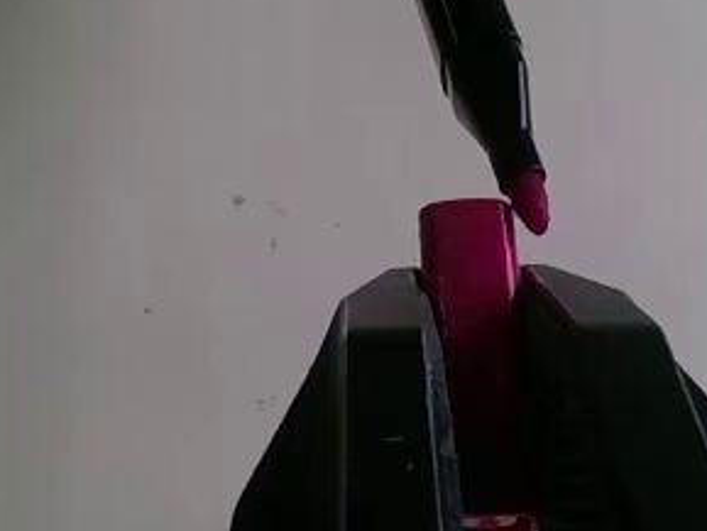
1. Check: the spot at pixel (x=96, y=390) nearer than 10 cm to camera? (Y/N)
N.
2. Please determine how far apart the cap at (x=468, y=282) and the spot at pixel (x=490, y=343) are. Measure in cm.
~0.7 cm.
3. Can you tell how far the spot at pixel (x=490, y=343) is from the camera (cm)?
~9.1 cm.
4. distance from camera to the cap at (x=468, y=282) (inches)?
~3.7 in.
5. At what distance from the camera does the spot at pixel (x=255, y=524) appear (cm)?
~6.6 cm.
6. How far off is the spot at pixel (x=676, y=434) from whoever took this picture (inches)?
~2.7 in.
